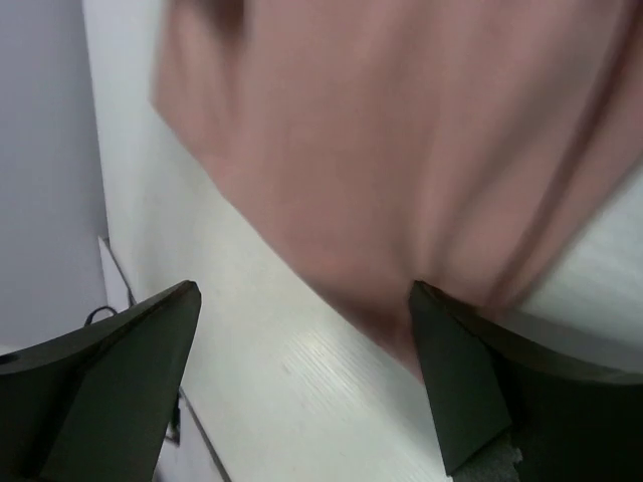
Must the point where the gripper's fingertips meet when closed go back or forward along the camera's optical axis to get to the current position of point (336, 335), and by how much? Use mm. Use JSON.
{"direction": "forward", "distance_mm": 57}

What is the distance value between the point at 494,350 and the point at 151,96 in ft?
1.31

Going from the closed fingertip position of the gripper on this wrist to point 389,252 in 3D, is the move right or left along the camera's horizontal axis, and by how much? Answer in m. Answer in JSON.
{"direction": "right", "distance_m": 0.035}

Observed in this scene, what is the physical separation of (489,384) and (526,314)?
0.171 ft

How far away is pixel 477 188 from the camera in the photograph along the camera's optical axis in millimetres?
130

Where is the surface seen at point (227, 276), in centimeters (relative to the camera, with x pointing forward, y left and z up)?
(30.8, 7.4, -2.3)

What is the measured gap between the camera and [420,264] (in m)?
0.15

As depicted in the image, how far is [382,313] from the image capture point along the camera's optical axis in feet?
0.57

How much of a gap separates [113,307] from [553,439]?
85.6 centimetres

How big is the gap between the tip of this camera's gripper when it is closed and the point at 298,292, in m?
0.08

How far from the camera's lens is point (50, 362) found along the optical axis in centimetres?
7.2

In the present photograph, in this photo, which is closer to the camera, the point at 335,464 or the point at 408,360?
the point at 408,360

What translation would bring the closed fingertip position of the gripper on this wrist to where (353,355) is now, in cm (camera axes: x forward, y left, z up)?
(4.9, -2.2, -3.8)

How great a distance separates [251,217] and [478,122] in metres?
0.16

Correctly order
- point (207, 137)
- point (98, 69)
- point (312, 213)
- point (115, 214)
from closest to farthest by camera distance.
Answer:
1. point (312, 213)
2. point (207, 137)
3. point (98, 69)
4. point (115, 214)

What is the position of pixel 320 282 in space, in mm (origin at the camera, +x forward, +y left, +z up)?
(207, 0, -19)

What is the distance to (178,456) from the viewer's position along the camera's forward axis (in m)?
0.55

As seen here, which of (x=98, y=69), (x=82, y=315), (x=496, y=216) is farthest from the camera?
(x=82, y=315)

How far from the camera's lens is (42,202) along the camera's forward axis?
669mm

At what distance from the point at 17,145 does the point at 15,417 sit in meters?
0.72

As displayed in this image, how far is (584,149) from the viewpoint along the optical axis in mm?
103

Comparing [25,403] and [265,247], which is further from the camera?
[265,247]

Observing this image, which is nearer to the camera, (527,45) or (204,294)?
(527,45)

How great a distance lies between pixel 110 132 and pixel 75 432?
0.58m

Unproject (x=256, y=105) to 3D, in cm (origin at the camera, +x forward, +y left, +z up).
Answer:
(21.5, 3.6, 7.7)

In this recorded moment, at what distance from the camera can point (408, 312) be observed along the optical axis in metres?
0.16

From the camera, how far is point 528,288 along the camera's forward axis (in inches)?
4.81
